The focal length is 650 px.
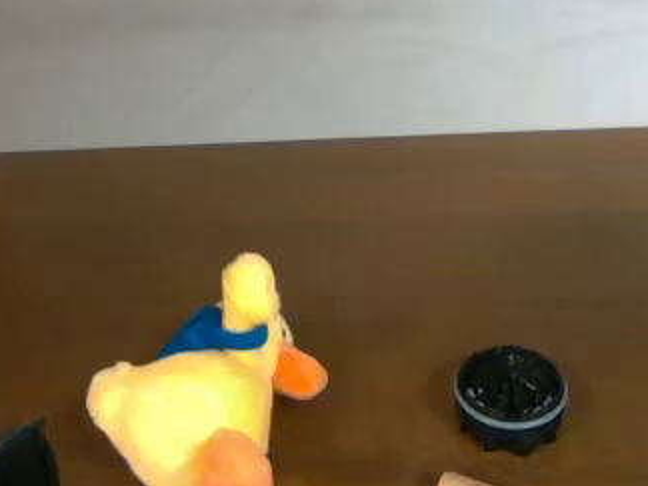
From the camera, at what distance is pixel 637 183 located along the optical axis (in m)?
0.488

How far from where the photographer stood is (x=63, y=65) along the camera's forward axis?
2.172 ft

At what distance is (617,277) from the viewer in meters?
0.394

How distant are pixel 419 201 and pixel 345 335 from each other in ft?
0.537

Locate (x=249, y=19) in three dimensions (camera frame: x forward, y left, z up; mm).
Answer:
(596, 68, 206)

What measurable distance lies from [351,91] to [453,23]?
11.3 centimetres

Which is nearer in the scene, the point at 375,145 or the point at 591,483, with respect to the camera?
the point at 591,483

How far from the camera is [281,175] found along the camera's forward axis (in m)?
0.586

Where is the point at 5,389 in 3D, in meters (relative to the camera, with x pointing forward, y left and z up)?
(0.392, 0.185, -0.085)

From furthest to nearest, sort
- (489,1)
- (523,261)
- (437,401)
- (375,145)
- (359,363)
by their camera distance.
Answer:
1. (375,145)
2. (489,1)
3. (523,261)
4. (359,363)
5. (437,401)

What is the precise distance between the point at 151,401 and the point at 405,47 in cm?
41.5

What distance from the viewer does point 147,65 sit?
25.28 inches

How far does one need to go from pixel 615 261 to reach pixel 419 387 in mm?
166

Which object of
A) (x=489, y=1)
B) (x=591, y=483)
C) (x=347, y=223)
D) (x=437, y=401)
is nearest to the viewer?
(x=591, y=483)

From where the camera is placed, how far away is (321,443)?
0.322 metres

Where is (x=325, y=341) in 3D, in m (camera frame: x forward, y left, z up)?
(0.386, -0.001, -0.058)

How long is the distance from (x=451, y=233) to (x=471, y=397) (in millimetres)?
180

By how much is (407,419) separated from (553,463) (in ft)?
0.238

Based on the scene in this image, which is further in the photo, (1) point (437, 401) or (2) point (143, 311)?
(2) point (143, 311)

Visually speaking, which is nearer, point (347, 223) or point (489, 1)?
point (347, 223)

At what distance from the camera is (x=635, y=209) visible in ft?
1.503

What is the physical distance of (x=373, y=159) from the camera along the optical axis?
23.19 inches

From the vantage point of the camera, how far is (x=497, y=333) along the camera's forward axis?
36.8 centimetres
